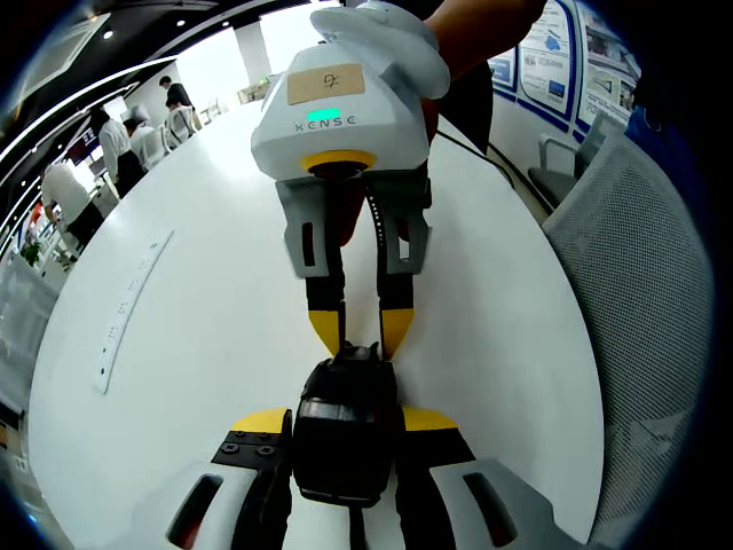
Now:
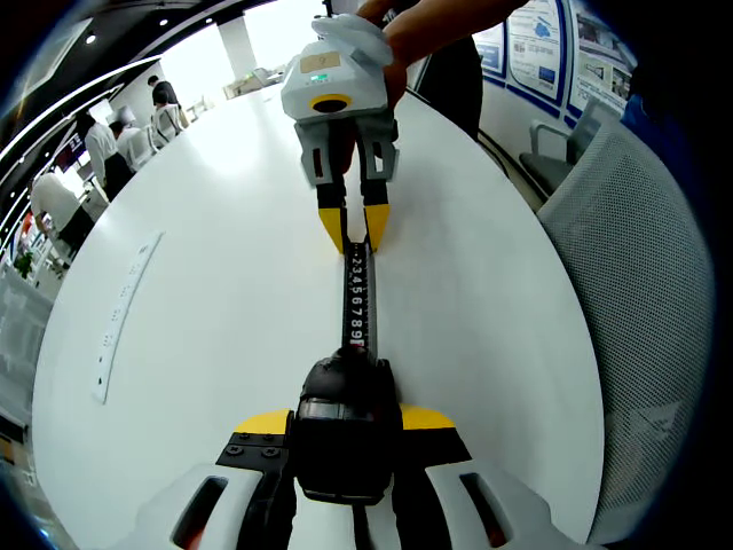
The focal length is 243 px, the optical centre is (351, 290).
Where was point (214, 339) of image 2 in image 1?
[221, 337]
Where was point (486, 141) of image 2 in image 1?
[495, 155]
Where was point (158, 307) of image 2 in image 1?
[166, 304]
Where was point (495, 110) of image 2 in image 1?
[505, 124]
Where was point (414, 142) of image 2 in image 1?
hidden
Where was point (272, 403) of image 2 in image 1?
[275, 402]
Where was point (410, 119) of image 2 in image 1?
hidden
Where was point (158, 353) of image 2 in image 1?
[163, 348]
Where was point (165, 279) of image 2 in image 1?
[174, 276]
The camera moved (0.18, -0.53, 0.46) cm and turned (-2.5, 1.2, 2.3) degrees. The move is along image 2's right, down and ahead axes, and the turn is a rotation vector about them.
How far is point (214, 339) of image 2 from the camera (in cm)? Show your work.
Same point in image 1: (221, 337)
Lens distortion: too large to triangulate
Depth ≈ 20.2 cm
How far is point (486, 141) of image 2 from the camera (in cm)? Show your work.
Same point in image 1: (495, 155)
Lens distortion: too large to triangulate
Depth ≈ 183.6 cm
